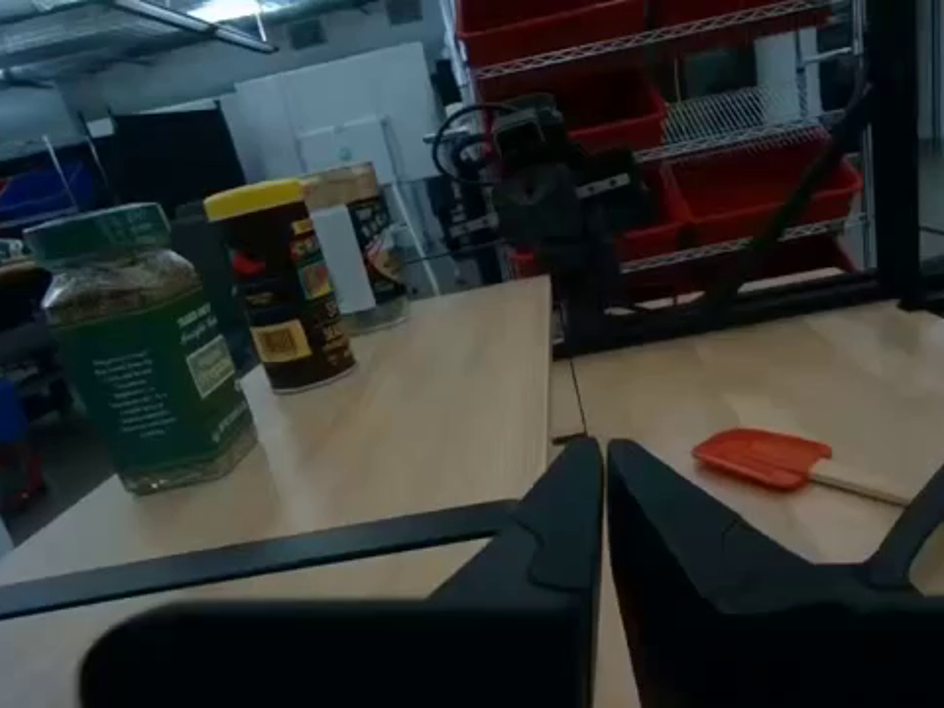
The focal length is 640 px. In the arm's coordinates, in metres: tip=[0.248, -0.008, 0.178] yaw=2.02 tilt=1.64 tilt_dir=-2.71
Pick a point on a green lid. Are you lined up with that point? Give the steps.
Green lid: pixel (126, 227)
Spot straight below the gripper: below the image
Gap right in the image ≈ -0.155 m
Gap up in the image ≈ 0.131 m
Image right, in the arm's axes = (cos(yaw), sin(yaw)) = (cos(2.02), sin(2.02)) = (-0.434, 0.901)
Image up, in the arm's axes = (-sin(yaw), cos(yaw)) = (-0.901, -0.434)
Move = gap right × image right + gap up × image up = -0.155 × (-0.434, 0.901) + 0.131 × (-0.901, -0.434) = (-0.051, -0.197) m
Target = tip + move = (0.248, -0.008) + (-0.051, -0.197) = (0.197, -0.205) m
Length of the move = √((-0.051)² + (-0.197)²) = 0.203 m
Lined up (within 0.02 m)? 0.203 ≥ 0.02, so no
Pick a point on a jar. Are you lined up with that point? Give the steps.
Jar: pixel (144, 353)
Spot straight below the gripper: below the image
Gap right in the image ≈ -0.158 m
Gap up in the image ≈ 0.121 m
Image right, in the arm's axes = (cos(yaw), sin(yaw)) = (cos(2.02), sin(2.02)) = (-0.434, 0.901)
Image up, in the arm's axes = (-sin(yaw), cos(yaw)) = (-0.901, -0.434)
Move = gap right × image right + gap up × image up = -0.158 × (-0.434, 0.901) + 0.121 × (-0.901, -0.434) = (-0.040, -0.195) m
Target = tip + move = (0.248, -0.008) + (-0.040, -0.195) = (0.208, -0.203) m
Length of the move = √((-0.040)² + (-0.195)²) = 0.199 m
Lined up (within 0.02 m)? 0.199 ≥ 0.02, so no
